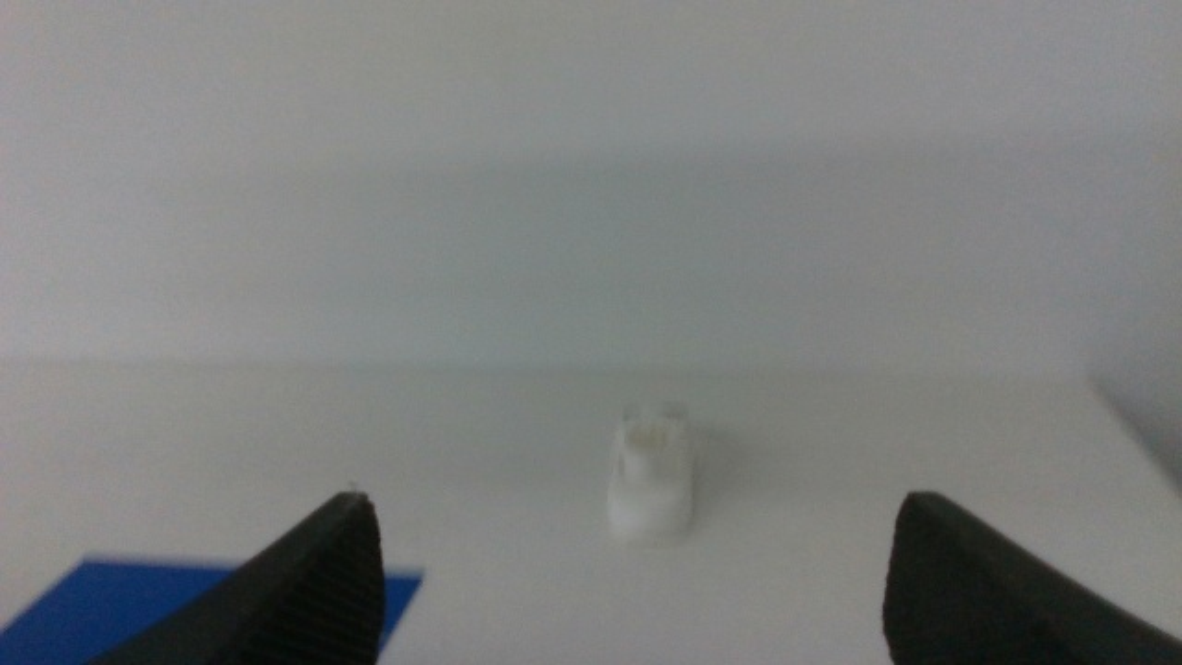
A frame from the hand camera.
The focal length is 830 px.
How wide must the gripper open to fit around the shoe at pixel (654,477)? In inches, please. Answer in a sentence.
The true width of the shoe at pixel (654,477) is 1.9 inches.
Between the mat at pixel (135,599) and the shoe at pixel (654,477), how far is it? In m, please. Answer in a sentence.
Taking depth into account, the shoe at pixel (654,477) and the mat at pixel (135,599) are 0.278 meters apart.
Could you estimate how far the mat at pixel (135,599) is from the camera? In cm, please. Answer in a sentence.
The mat at pixel (135,599) sits 42.8 centimeters from the camera.
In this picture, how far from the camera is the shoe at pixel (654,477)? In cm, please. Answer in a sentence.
The depth of the shoe at pixel (654,477) is 47.9 centimeters.
